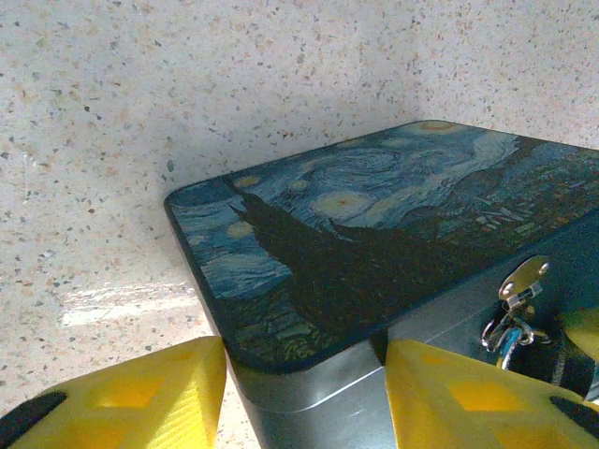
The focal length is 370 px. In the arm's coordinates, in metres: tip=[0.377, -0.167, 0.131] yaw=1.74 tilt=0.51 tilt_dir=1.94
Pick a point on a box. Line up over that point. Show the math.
Box: at (374, 225)
Going straight down, the gripper lands at: (304, 357)
Error right in the picture ≈ 0.041 m
Error up in the picture ≈ 0.019 m
Picture right, in the arm's axes = (cos(yaw), sin(yaw)) = (cos(1.74), sin(1.74)) = (-0.168, 0.986)
Picture up, in the arm's axes = (-sin(yaw), cos(yaw)) = (-0.986, -0.168)
Move = error right · picture right + error up · picture up = 0.041 · (-0.168, 0.986) + 0.019 · (-0.986, -0.168) = (-0.026, 0.037) m
Goal = tip + move = (0.377, -0.167) + (-0.026, 0.037) = (0.351, -0.130) m
Distance to move = √((-0.026)² + 0.037²) = 0.045 m
Lined up before the move (within 0.02 m)? 0.045 ≥ 0.02, so no
